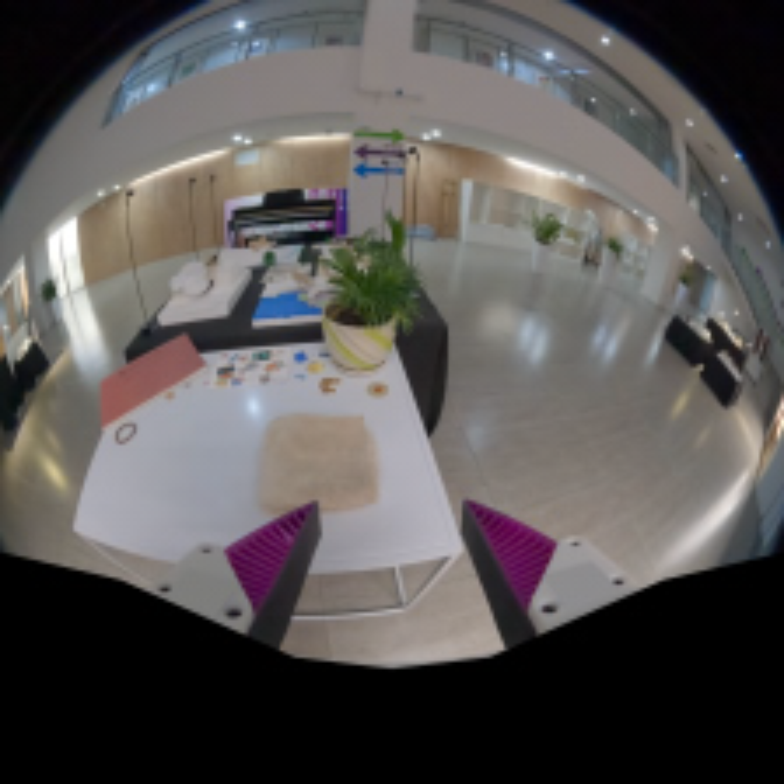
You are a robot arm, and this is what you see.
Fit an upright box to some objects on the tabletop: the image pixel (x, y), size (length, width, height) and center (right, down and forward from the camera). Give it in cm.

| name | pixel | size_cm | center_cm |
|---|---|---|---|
| beige cloth | [330, 463] | [20.4, 19.7, 3.3] | [-13.1, 12.4, 53.3] |

